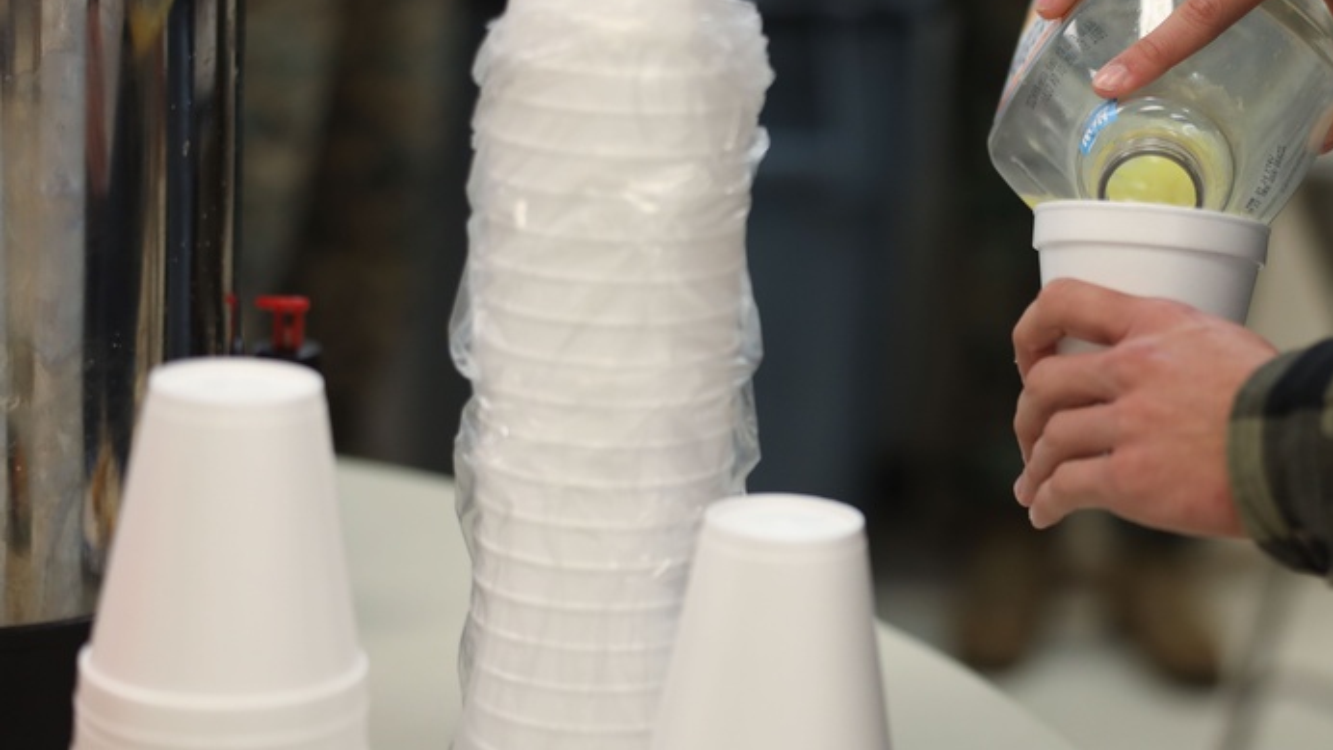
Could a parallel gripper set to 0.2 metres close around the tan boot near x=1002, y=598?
yes
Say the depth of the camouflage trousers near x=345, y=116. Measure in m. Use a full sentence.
The camera depth at the camouflage trousers near x=345, y=116 is 3.08 metres.
